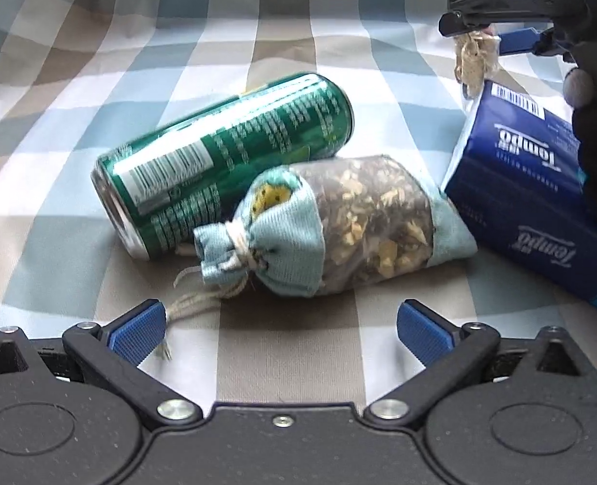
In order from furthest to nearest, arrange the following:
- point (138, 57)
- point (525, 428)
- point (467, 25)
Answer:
point (138, 57) → point (467, 25) → point (525, 428)

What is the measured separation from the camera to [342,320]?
0.161m

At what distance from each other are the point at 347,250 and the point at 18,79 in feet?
1.326

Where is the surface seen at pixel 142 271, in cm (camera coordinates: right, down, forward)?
(-7.7, 1.5, 16.8)

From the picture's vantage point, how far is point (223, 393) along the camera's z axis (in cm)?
13.9

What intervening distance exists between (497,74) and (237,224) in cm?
38.3

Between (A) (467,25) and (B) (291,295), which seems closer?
(B) (291,295)

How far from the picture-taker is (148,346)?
0.384 ft

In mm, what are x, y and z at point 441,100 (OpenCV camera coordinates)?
(130, -125, 288)

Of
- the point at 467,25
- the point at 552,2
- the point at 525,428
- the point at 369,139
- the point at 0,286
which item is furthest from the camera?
the point at 369,139

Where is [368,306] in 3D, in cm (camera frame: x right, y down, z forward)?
(3.3, 3.0, 16.5)

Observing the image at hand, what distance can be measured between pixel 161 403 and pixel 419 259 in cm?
13.8

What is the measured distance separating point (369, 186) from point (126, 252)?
0.414 feet

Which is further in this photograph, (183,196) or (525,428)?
(183,196)

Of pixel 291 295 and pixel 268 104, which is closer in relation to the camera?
pixel 291 295

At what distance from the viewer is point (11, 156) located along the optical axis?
8.38 inches

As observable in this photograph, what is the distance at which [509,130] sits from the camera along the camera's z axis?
0.163 meters

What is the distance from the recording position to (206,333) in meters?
0.153

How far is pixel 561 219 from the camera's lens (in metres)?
0.151

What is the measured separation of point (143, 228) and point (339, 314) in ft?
0.311

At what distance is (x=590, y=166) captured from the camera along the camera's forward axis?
0.134 metres

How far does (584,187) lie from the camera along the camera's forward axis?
0.464 feet

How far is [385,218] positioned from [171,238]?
0.096 m
